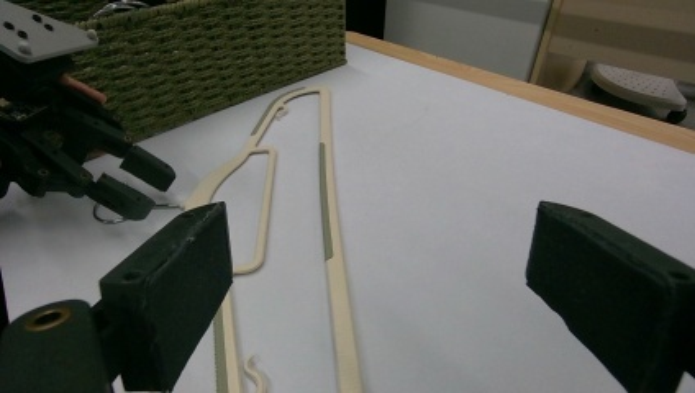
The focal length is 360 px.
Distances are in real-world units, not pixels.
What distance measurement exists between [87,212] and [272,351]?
0.708 ft

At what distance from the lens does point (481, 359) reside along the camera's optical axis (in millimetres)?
192

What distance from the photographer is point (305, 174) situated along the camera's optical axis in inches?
12.79

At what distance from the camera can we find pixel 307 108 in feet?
1.386

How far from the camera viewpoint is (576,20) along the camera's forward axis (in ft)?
3.945

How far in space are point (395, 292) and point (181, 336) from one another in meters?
0.171

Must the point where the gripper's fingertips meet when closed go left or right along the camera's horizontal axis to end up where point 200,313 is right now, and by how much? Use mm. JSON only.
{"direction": "left", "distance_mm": 41}

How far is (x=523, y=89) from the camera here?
18.85 inches

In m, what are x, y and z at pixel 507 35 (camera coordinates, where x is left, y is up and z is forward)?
(-0.612, 0.614, 1.349)

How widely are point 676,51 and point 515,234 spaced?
1259mm

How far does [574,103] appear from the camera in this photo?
44.2 centimetres

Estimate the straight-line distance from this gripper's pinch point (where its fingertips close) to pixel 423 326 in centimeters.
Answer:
12.3

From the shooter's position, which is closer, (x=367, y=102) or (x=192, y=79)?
(x=192, y=79)

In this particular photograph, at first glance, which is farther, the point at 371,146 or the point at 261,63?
the point at 261,63

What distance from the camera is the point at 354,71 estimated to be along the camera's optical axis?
0.501m

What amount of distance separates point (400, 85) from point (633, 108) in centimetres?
164.1

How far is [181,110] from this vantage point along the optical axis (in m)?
0.394

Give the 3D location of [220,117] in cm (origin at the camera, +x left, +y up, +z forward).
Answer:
(14.7, 9.2, 41.5)

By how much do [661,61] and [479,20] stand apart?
1.988ft

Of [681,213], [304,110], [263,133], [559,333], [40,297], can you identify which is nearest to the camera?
[559,333]

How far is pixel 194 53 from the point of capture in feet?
1.233

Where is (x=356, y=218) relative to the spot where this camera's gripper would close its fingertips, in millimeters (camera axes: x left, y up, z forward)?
(1, -11, 167)

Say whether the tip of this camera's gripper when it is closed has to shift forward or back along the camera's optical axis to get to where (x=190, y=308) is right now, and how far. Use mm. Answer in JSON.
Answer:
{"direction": "back", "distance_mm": 38}

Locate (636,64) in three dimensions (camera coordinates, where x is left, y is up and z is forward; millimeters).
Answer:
(-934, 424, 1139)

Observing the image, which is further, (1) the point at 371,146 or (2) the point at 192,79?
(2) the point at 192,79

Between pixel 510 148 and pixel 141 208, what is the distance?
0.324m

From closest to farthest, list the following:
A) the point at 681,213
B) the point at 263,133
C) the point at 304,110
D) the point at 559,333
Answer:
the point at 559,333, the point at 681,213, the point at 263,133, the point at 304,110
